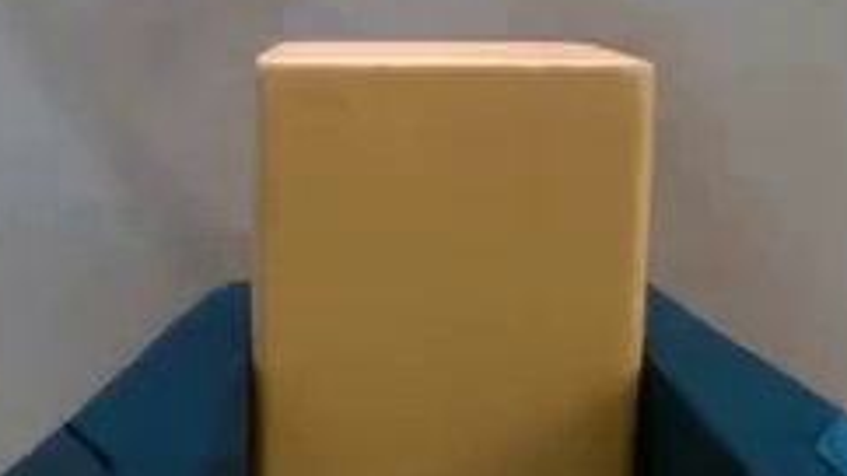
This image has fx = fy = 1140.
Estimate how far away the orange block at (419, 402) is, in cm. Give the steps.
Actual size: about 2.8 cm
Edges: (257, 402), (635, 402)
Size in the image = 635 - 257 = 378 px
Distance = focal length * actual size / size in the image = 1140 * 2.8 / 378 = 8.4 cm
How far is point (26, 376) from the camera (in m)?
0.14
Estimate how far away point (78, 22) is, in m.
0.14
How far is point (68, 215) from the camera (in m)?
0.14
